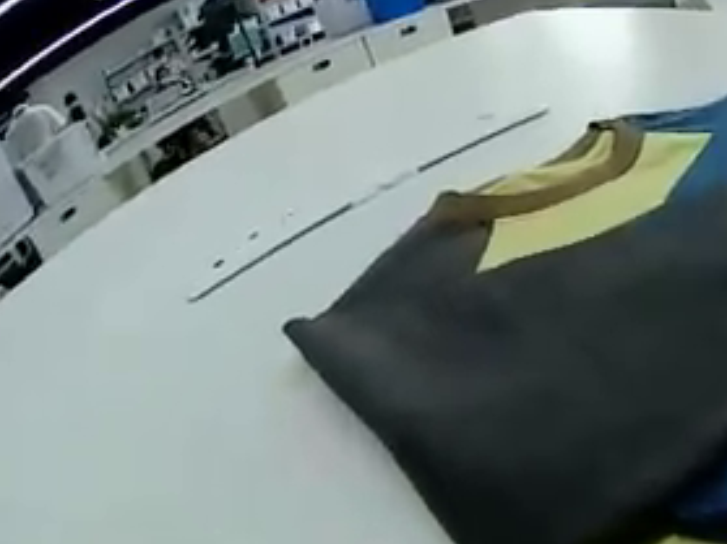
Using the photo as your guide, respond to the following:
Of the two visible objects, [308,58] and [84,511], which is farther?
[308,58]

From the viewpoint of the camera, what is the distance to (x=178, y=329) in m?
0.33

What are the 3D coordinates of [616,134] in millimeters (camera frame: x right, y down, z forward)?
(147, -89, 302)

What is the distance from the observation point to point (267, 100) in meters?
2.45

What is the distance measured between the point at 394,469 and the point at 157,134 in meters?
2.36

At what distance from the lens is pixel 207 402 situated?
0.24 meters

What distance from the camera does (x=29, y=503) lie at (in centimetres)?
24.6

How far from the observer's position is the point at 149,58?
6.12 metres

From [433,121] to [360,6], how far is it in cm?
238.3

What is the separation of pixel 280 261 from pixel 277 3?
20.327 ft

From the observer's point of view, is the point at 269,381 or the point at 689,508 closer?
the point at 689,508

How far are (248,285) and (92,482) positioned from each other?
15.0 centimetres

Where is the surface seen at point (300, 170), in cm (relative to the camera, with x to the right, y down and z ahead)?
(-6.0, -9.5, 50.9)

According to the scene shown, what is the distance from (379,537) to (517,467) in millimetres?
46

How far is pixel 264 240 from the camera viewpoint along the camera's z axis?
0.38m

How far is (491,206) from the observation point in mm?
273

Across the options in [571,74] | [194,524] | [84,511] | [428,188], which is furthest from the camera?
[571,74]

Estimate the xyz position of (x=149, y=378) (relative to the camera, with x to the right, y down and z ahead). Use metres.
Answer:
(-0.123, 0.054, 0.291)

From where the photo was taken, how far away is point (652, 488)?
0.11 metres

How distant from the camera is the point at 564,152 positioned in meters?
0.32

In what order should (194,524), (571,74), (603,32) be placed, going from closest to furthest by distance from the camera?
1. (194,524)
2. (571,74)
3. (603,32)

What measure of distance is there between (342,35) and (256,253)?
2603 mm

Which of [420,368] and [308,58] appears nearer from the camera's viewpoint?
[420,368]
